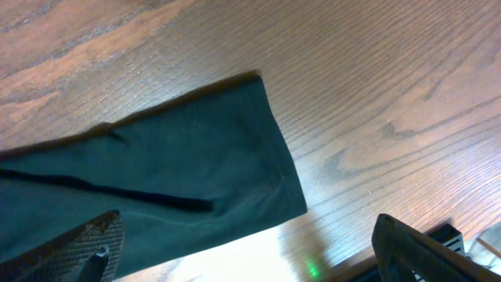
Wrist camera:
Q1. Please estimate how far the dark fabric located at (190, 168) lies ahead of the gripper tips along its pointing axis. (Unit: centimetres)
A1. 13.3 centimetres

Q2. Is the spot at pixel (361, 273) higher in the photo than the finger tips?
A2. no

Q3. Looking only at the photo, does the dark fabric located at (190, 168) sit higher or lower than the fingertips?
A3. higher

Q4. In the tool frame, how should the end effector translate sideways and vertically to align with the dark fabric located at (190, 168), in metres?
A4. left 0.055 metres and down 0.052 metres

